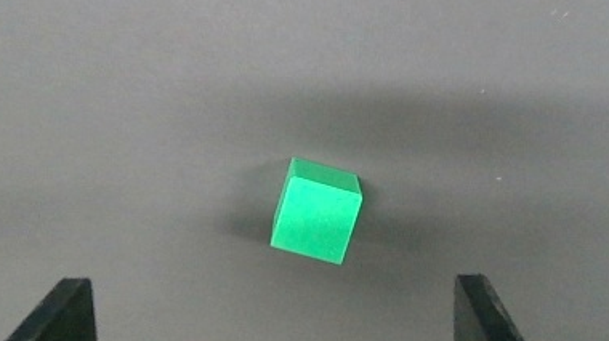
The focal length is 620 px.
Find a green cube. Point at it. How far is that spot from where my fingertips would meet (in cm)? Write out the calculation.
Where the fingertips would meet: at (276, 318), depth ≈ 16.4 cm
Green cube: at (316, 210), depth ≈ 28.1 cm
Ahead = object depth − fingertip depth = 28.1 − 16.4 = 11.7 cm
Right of the fingertips ≈ 1.1 cm
Down from the fingertips ≈ -0.5 cm
Total distance = √(ahead² + right² + down²) = √(11.7² + 1.1² + (-0.5)²) = 11.8 cm
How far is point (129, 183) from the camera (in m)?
0.312
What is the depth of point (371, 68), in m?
0.306
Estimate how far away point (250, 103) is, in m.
0.308
